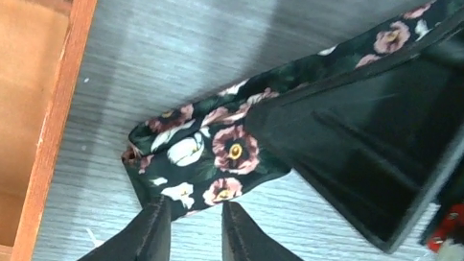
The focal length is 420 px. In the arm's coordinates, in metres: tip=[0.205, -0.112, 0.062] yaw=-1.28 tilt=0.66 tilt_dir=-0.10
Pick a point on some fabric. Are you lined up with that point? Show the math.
Fabric: pixel (197, 162)
Where the gripper would land if lowered vertically: (172, 177)
Offset right in the image ≈ 0.010 m
Offset up in the image ≈ 0.006 m
Image right, in the arm's axes = (cos(yaw), sin(yaw)) = (cos(-1.28), sin(-1.28)) = (0.287, -0.958)
Image up, in the arm's axes = (-sin(yaw), cos(yaw)) = (0.958, 0.287)
Move = offset right × image right + offset up × image up = 0.010 × (0.287, -0.958) + 0.006 × (0.958, 0.287) = (0.009, -0.008) m
Goal = tip + move = (0.205, -0.112) + (0.009, -0.008) = (0.214, -0.120) m
Length of the move = √(0.009² + (-0.008)²) = 0.012 m
Lined up (within 0.02 m)? 0.012 < 0.02, so yes
